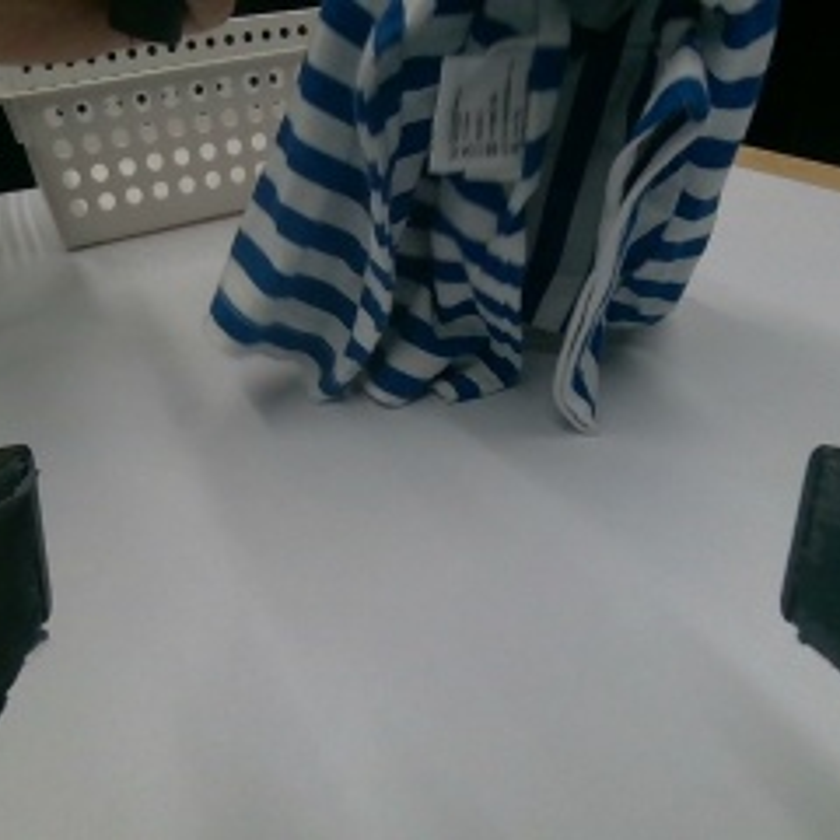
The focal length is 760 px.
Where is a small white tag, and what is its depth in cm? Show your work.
Pixel: (488, 78)
Endpoints: (474, 177), (487, 55)
Apparent span = √((487 − 474)² + (177 − 55)²) = 123 px
Physical span ≈ 2.9 cm
Distance from the camera = focal length × physical span / apparent span = 760 × 2.9 / 123 = 17.9 cm
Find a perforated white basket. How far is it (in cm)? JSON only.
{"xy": [145, 120], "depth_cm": 39.5}
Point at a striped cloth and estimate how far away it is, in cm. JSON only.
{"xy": [418, 313], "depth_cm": 24.8}
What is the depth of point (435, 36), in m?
0.180
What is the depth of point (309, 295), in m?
0.240
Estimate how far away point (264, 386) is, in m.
0.272
